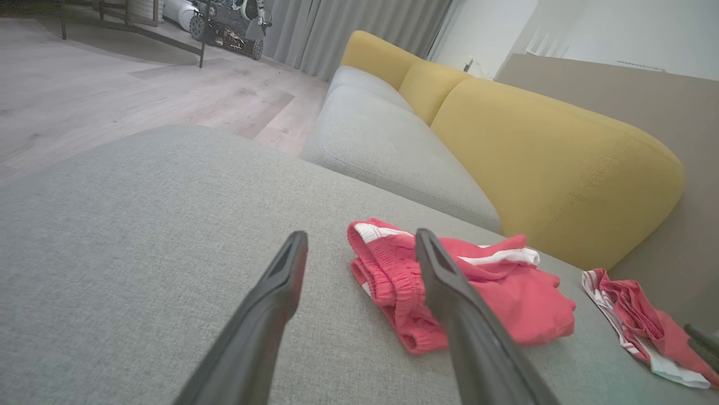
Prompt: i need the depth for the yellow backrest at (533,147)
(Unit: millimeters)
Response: 797mm

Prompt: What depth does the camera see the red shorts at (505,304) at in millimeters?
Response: 252mm

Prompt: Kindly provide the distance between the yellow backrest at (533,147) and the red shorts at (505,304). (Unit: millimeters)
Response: 720mm

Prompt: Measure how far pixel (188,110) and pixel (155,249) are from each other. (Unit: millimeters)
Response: 1344mm

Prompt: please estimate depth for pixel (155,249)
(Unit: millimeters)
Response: 211mm

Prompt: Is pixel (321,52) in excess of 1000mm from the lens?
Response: yes

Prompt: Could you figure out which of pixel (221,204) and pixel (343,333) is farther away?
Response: pixel (221,204)

